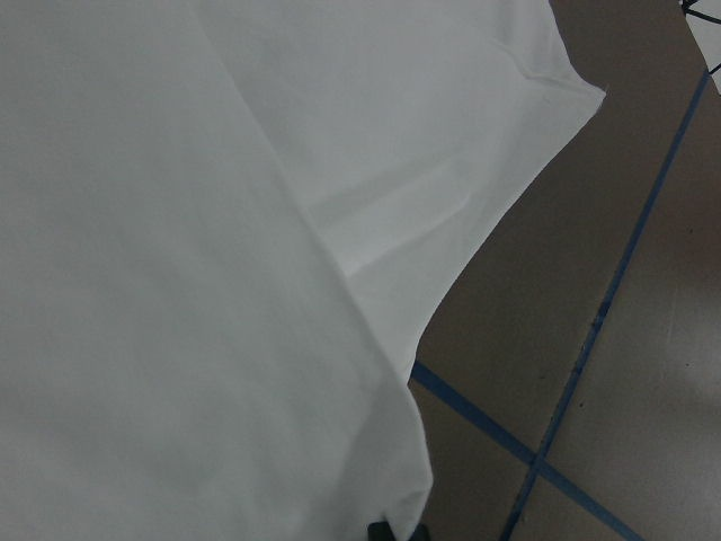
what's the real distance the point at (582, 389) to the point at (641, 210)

0.158 metres

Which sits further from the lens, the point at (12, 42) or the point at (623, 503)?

the point at (623, 503)

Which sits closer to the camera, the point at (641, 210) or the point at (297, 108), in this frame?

the point at (297, 108)

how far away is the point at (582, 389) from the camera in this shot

0.395 metres

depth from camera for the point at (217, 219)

0.224 metres

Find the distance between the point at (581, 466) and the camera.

0.399 metres

